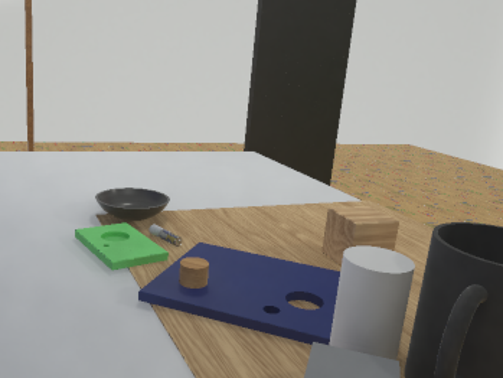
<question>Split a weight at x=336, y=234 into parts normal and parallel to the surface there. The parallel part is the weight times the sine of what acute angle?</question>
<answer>90 deg</answer>
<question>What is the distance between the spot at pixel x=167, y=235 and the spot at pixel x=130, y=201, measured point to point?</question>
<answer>12.4 centimeters</answer>
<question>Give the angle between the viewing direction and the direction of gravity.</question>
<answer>75 deg</answer>
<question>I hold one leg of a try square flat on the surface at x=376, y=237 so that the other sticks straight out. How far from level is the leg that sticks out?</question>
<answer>0 deg</answer>
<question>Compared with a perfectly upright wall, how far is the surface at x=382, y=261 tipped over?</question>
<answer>90 deg</answer>
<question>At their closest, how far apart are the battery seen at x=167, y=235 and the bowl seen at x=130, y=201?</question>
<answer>2.4 centimeters</answer>
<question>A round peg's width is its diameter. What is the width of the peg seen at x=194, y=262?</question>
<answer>2.4 centimeters</answer>
